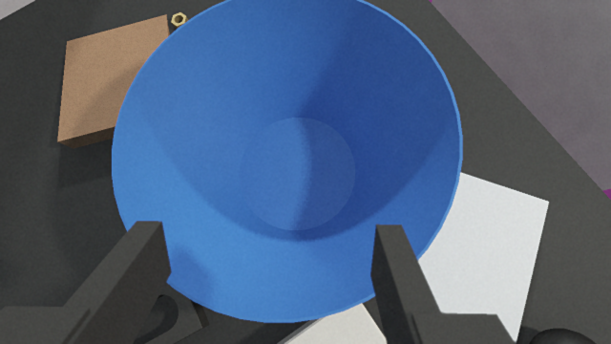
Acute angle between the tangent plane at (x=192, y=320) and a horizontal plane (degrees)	1°
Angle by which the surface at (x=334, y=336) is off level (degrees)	0°
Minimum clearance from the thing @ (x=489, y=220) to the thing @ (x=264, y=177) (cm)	4 centimeters
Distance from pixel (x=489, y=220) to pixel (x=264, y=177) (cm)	16 centimeters
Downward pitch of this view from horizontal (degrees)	74°
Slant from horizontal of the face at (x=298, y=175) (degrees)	0°
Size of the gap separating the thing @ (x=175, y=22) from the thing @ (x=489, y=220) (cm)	26 centimeters
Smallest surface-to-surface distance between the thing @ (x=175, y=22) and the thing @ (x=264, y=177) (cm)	10 centimeters
